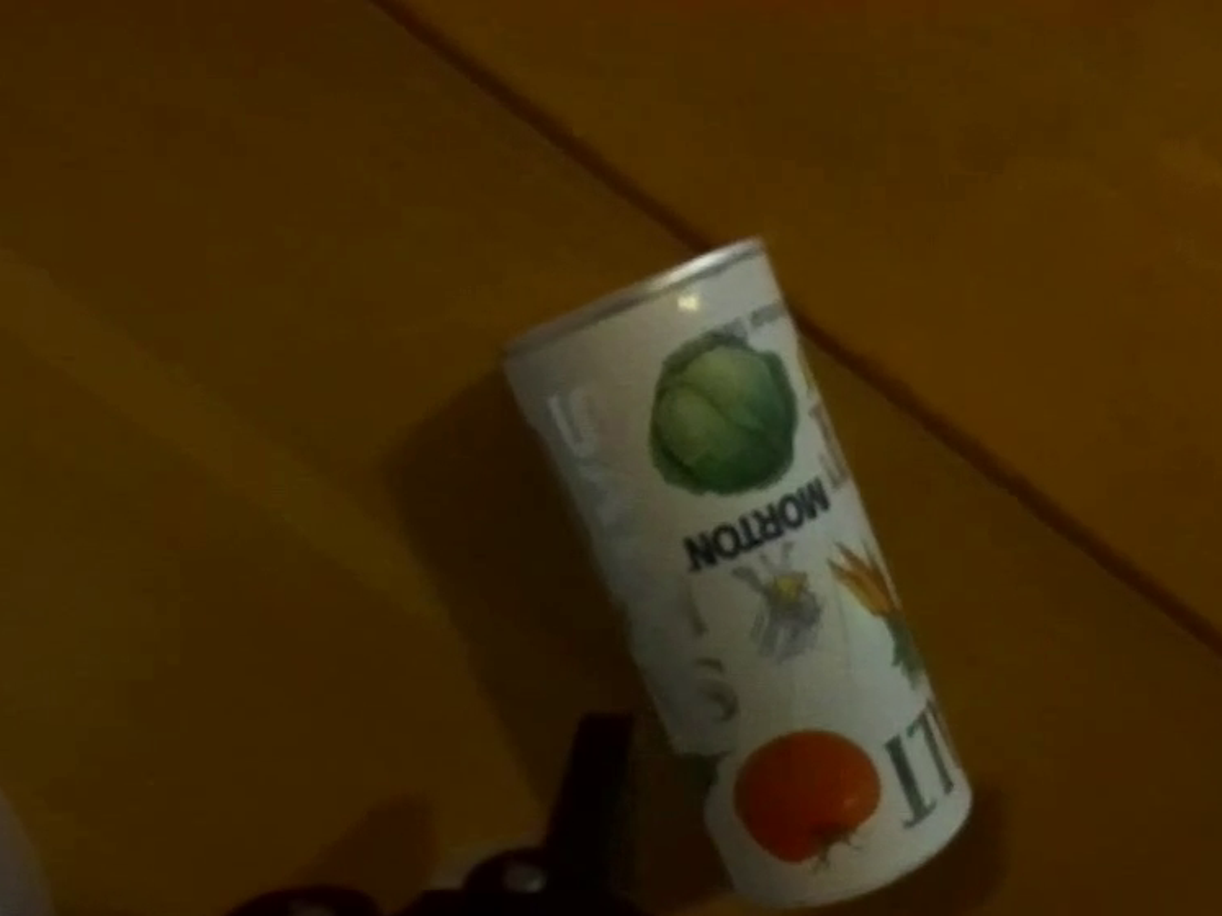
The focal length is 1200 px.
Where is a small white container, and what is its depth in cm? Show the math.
Location: (660, 378)
Opposite edges: (626, 290), (866, 890)
Span in pixels = √((866 - 626)² + (890 - 290)²) = 646 px
Real span ≈ 8.7 cm
Depth = focal length · real span / span in pixels = 1200 · 8.7 / 646 = 16.2 cm
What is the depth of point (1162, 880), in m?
0.212
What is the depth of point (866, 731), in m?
0.163
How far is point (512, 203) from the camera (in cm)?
19.2
